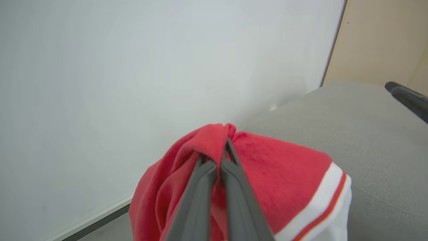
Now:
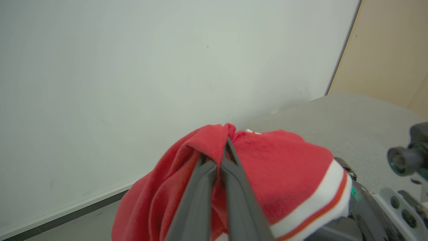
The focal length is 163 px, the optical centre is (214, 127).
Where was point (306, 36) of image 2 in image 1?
[299, 27]
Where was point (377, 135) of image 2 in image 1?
[384, 121]
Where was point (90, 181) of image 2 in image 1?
[89, 198]
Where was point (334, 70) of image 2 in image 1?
[327, 59]
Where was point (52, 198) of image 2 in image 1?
[49, 221]
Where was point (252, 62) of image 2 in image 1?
[248, 57]
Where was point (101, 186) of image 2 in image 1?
[101, 202]
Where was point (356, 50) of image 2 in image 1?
[349, 37]
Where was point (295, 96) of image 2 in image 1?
[291, 89]
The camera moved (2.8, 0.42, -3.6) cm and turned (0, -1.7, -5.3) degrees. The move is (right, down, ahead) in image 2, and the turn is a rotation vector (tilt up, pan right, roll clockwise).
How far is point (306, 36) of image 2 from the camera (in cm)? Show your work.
Same point in image 1: (299, 27)
Lens distortion: small
With the camera's turn undone = (299, 27) rotated by (0, 1.7, 5.3) degrees = (314, 34)
Parallax in x = 314 - 306 = 8 px, too small to triangulate
Depth ~ 97.8 cm
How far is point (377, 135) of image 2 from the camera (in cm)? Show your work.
Same point in image 1: (384, 121)
Lens distortion: too large to triangulate
Depth ~ 59.3 cm
